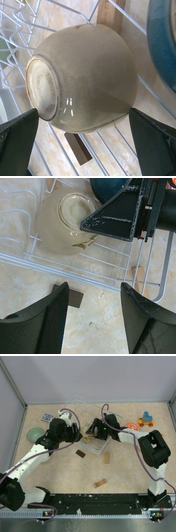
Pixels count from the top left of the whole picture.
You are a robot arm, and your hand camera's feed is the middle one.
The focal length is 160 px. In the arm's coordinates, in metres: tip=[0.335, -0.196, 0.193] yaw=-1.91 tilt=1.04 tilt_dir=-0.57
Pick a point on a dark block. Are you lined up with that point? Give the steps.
Dark block: pixel (75, 298)
Spot straight below the gripper: (62, 286)
Gap right in the picture ≈ 0.024 m
Gap up in the picture ≈ -0.023 m
Picture right, in the arm's axes = (cos(yaw), sin(yaw)) = (cos(-1.91), sin(-1.91)) = (-0.333, -0.943)
Picture up, in the arm's axes = (-sin(yaw), cos(yaw)) = (0.943, -0.333)
Move = gap right × picture right + gap up × picture up = 0.024 × (-0.333, -0.943) + (-0.023) × (0.943, -0.333) = (-0.030, -0.015) m
Goal = tip + move = (0.335, -0.196) + (-0.030, -0.015) = (0.305, -0.211) m
Length of the move = √((-0.030)² + (-0.015)²) = 0.034 m
Lined up (within 0.02 m)? 0.034 ≥ 0.02, so no
